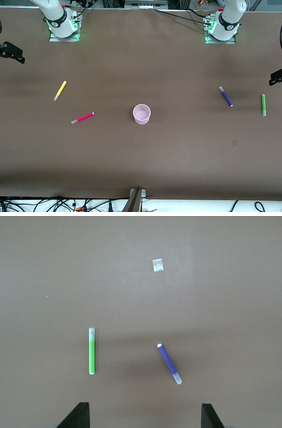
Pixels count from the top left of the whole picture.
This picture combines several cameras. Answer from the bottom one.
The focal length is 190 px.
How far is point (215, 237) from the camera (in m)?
0.479
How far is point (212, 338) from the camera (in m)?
0.532
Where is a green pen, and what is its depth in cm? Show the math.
Position in the image: (91, 351)
Endpoints: (91, 328), (91, 374)
Span in pixels = 374 − 328 = 46 px
Physical span ≈ 13.0 cm
Distance = focal length × physical span ÷ span in pixels = 190 × 13.0 ÷ 46 = 53.7 cm
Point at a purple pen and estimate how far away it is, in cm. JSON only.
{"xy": [169, 363], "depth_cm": 53.3}
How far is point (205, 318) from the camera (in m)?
0.520
